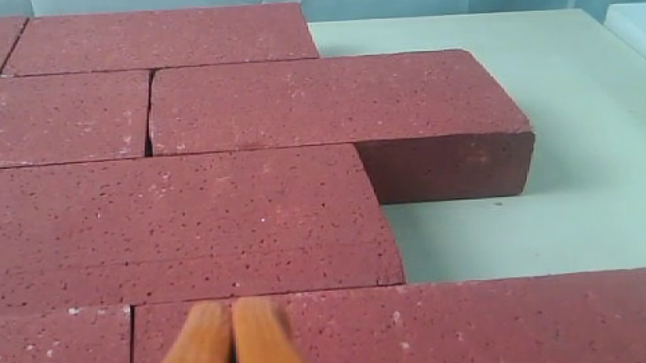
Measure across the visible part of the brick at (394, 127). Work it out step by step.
Actual size ≈ 23.1 cm
Opposite edges: (153, 144), (527, 119)
Size in pixels = √((527 - 153)² + (144 - 119)²) = 375 px
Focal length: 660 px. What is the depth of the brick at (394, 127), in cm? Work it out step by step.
Depth = focal length × actual size / size in pixels = 660 × 23.1 / 375 = 40.7 cm
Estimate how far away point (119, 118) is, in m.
0.431
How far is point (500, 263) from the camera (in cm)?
37.8
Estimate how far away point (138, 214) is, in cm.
34.6
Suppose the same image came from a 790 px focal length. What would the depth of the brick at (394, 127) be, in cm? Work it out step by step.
Depth = focal length × actual size / size in pixels = 790 × 23.1 / 375 = 48.7 cm
